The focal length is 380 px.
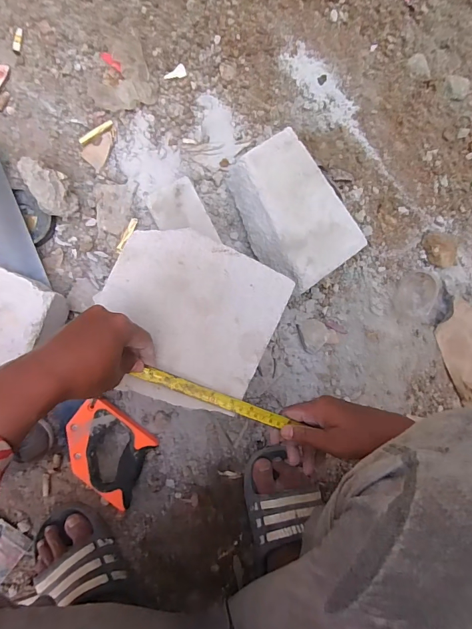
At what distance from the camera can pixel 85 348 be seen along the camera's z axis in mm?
317

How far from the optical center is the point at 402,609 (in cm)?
20.2

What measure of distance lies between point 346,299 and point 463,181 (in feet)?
0.991

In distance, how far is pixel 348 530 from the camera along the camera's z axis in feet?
0.789

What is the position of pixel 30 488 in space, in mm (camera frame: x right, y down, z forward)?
(-316, 269, 558)

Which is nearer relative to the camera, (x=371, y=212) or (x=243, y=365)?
(x=243, y=365)

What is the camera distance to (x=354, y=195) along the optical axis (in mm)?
651

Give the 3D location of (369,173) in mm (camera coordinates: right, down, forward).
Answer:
(223, -233, 658)

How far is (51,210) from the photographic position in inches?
21.38

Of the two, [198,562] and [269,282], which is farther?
[198,562]

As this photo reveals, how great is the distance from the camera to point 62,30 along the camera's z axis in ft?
1.986

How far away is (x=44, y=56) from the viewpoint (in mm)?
602

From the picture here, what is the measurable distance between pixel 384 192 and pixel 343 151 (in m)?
0.096

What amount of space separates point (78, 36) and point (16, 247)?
333 mm

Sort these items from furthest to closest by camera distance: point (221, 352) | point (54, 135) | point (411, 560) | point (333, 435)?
1. point (54, 135)
2. point (221, 352)
3. point (333, 435)
4. point (411, 560)

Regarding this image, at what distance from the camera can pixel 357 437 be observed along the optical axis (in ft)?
1.267

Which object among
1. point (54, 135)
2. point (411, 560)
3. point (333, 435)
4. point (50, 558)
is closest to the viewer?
point (411, 560)

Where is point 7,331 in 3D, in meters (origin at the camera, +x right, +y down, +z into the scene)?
(-0.286, 0.023, 0.472)

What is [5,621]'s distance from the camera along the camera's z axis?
278 millimetres

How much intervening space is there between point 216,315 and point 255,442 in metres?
0.255

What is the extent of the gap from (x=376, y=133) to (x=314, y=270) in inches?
12.01

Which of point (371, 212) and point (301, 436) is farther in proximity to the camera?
point (371, 212)

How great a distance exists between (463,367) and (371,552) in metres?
0.510
